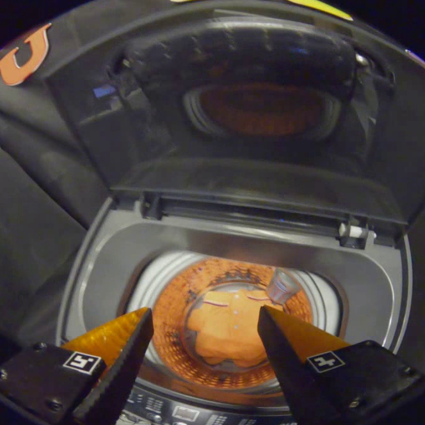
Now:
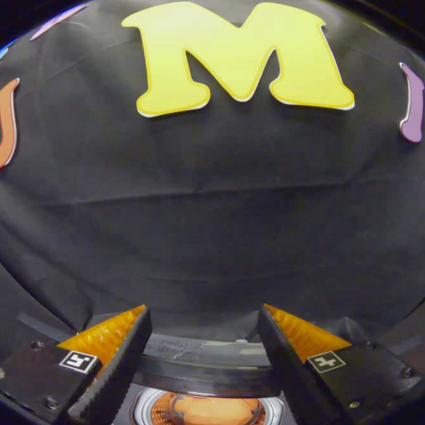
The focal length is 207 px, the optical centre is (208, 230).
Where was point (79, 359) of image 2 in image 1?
on the gripper
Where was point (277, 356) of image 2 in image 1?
on the gripper
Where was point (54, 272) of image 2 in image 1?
[74, 166]
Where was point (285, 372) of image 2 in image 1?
on the gripper
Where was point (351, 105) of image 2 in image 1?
out of view
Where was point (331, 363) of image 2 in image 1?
on the gripper
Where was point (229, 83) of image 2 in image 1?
out of view
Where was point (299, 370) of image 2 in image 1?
on the gripper
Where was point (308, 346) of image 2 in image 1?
on the gripper
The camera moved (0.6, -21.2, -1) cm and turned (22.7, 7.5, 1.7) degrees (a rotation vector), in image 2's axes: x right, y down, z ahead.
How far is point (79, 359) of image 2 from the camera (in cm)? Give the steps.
Match in image 1: it moves with the camera, so can't triangulate
Depth ≈ 6.0 cm
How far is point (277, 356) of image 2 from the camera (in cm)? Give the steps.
Match in image 1: it moves with the camera, so can't triangulate
Depth ≈ 9.4 cm
